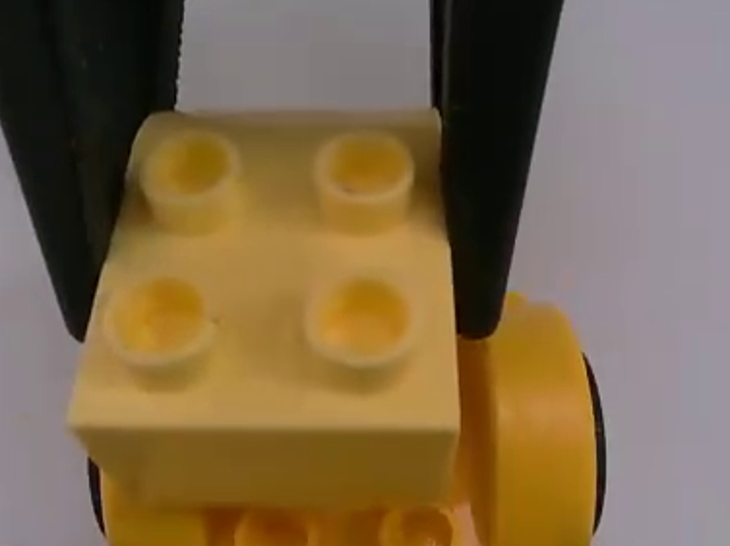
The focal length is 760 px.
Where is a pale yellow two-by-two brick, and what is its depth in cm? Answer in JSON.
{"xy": [270, 407], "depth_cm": 6.2}
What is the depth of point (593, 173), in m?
0.148
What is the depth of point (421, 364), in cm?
6.3
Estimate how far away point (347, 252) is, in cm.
6.9
